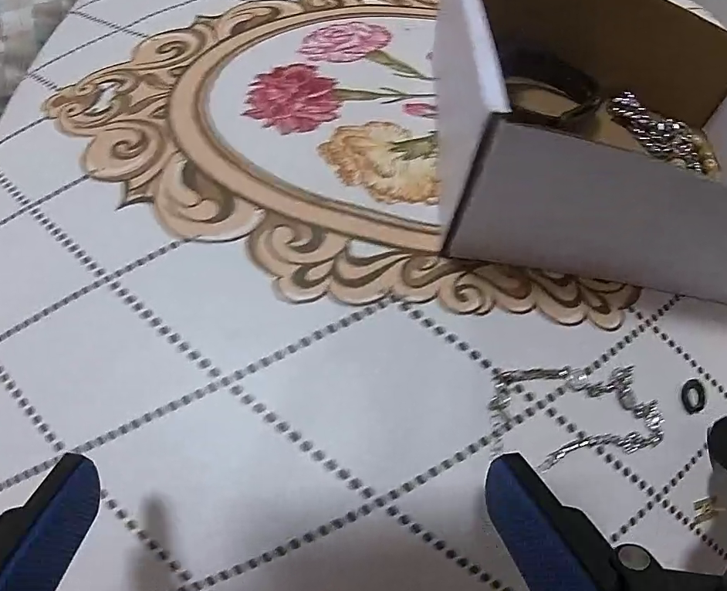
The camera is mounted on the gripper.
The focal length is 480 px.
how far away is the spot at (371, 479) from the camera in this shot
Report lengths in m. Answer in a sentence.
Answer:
The depth of the spot at (371, 479) is 0.138 meters.
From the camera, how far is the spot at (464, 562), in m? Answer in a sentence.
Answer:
The distance between the lens and the spot at (464, 562) is 0.130 meters.
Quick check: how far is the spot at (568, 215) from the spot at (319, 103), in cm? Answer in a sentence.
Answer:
Going straight from the spot at (568, 215) to the spot at (319, 103) covers 12.0 centimeters.
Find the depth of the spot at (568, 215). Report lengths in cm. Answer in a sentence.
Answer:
The range from the camera to the spot at (568, 215) is 13.9 centimeters.
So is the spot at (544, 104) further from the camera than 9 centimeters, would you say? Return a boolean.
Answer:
True
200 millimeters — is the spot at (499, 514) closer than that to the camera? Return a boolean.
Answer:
True
